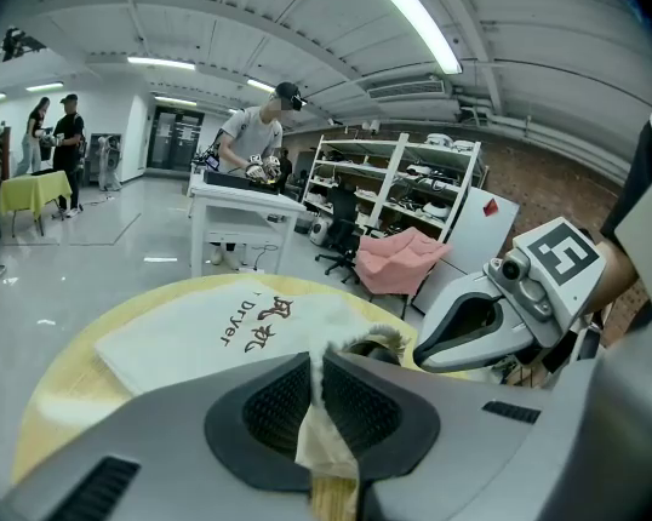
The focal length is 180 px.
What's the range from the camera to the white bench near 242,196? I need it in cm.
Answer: Around 80.1 cm
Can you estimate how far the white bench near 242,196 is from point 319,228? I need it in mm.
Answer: Around 2526 mm
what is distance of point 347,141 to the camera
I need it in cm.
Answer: Around 305.8 cm
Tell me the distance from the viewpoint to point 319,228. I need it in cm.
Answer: Around 329.6 cm
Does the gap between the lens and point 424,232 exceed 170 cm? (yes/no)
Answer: Yes
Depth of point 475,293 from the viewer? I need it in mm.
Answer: Around 157 mm
